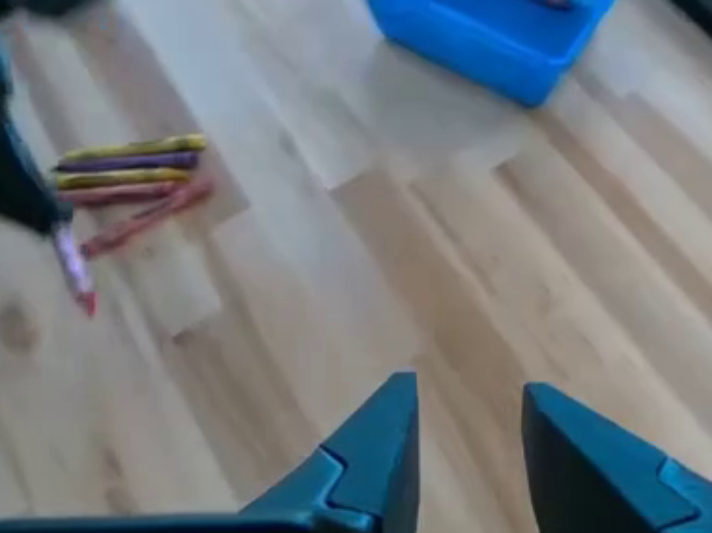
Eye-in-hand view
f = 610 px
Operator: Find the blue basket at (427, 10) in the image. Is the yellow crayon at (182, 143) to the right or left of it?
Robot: left
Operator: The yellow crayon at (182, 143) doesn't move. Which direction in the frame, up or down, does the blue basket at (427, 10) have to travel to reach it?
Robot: down
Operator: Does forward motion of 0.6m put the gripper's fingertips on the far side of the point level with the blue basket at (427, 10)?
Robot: yes
